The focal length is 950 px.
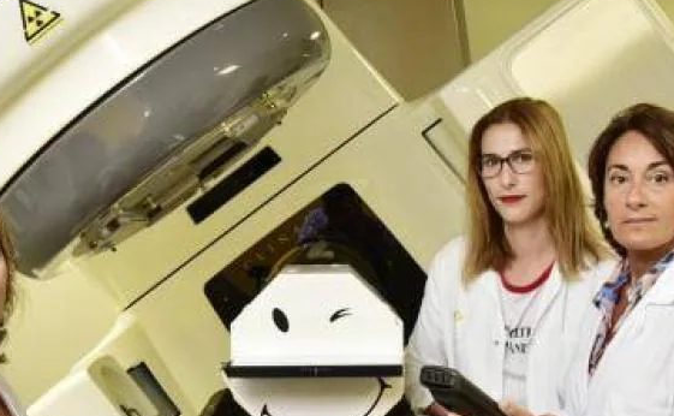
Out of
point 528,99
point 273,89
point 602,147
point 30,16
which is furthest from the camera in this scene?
point 528,99

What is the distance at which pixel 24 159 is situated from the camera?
1.04 m

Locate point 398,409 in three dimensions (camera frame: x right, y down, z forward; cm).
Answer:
(11, 37, 178)

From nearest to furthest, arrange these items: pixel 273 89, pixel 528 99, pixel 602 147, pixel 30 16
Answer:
pixel 30 16 < pixel 273 89 < pixel 602 147 < pixel 528 99

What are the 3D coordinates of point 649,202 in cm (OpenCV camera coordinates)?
(42, -1, 136)

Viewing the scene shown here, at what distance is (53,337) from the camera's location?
138 inches

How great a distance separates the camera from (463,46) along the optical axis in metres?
2.83

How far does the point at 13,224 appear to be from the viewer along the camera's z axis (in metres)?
1.06

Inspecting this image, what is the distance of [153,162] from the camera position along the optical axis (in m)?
1.06

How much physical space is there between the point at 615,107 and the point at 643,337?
0.58m

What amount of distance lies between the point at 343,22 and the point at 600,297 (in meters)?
1.45

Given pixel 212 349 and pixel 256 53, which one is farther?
pixel 212 349

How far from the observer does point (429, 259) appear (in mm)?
1807

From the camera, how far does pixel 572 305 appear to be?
5.27 ft

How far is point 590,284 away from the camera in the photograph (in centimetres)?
162

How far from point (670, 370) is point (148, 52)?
2.61 feet

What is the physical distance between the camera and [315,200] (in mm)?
1736

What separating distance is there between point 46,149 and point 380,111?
805mm

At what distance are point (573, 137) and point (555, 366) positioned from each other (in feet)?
1.48

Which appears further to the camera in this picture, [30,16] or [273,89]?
[273,89]

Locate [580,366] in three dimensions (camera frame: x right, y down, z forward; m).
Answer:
(0.37, 0.24, 1.51)

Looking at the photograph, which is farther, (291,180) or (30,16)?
(291,180)

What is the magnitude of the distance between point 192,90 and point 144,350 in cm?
84
